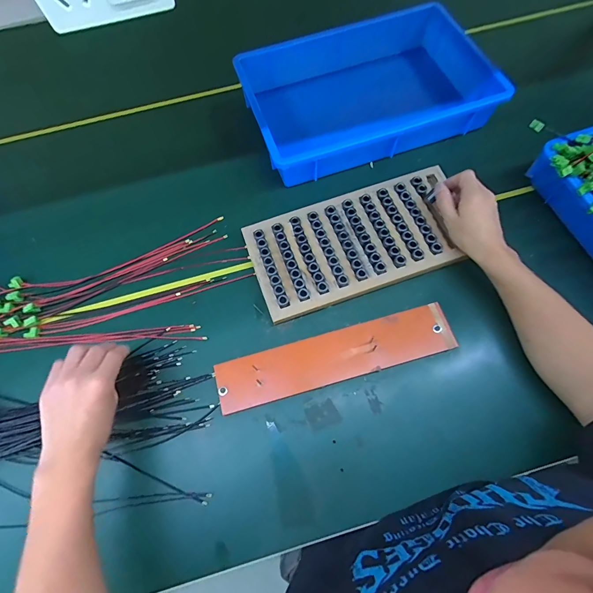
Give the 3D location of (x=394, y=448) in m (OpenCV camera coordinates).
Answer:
(0.130, 0.200, 0.445)

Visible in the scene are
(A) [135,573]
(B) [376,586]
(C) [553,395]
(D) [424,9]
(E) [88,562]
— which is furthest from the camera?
(D) [424,9]

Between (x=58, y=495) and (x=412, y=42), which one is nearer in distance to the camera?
(x=58, y=495)

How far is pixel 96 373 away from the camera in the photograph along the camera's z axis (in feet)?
1.282

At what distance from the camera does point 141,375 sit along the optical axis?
0.490 metres

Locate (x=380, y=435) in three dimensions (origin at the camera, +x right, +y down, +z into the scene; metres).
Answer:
(0.113, 0.187, 0.453)

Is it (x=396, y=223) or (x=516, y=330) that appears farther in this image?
(x=396, y=223)

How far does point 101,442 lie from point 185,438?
0.355 ft

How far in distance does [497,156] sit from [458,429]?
1.509ft

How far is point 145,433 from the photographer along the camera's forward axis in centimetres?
46.3

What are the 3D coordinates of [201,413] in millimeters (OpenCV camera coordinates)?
(-132, 163, 469)

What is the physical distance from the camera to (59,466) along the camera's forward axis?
34.9cm

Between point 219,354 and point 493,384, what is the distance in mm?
388

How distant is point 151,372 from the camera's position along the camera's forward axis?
49.3 centimetres

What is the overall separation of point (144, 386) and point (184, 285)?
6.49 inches

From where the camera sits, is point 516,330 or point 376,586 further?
point 516,330

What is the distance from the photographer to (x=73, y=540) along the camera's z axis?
1.070 ft

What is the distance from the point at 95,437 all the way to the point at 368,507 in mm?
335

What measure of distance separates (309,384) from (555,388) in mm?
321

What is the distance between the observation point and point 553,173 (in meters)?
0.498

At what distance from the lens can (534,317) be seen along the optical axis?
0.456 metres

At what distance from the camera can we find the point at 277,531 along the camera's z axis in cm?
41.4

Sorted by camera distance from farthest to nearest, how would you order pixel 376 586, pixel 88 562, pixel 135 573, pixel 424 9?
pixel 424 9
pixel 135 573
pixel 88 562
pixel 376 586
